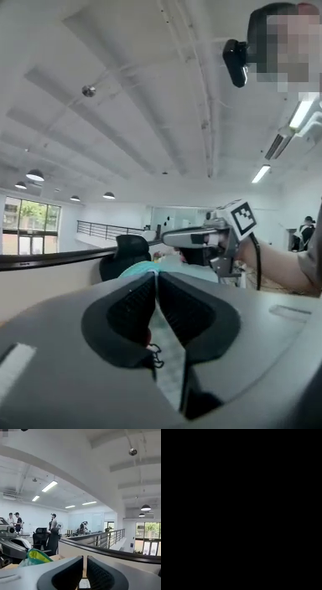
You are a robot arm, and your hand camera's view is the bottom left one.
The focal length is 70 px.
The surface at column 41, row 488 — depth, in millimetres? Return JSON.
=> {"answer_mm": 4872}
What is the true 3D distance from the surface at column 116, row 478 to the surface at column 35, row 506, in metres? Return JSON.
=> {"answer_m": 6.616}
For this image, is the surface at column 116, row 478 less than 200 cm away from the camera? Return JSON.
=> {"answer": false}
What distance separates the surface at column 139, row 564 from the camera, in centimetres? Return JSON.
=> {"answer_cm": 36.6}
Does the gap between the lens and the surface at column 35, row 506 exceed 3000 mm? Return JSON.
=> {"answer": true}
